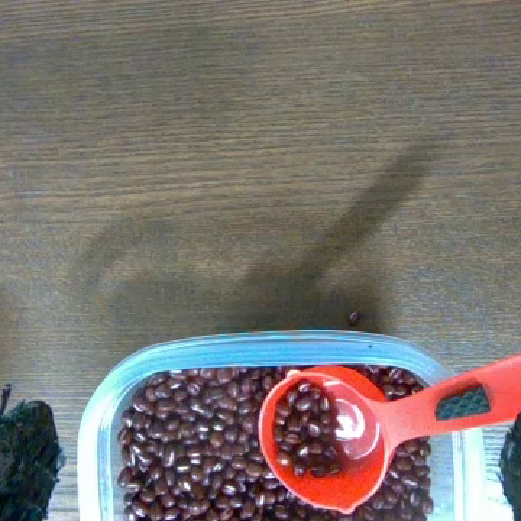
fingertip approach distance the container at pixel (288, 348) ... 83 mm
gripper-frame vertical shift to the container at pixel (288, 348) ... 38 mm down
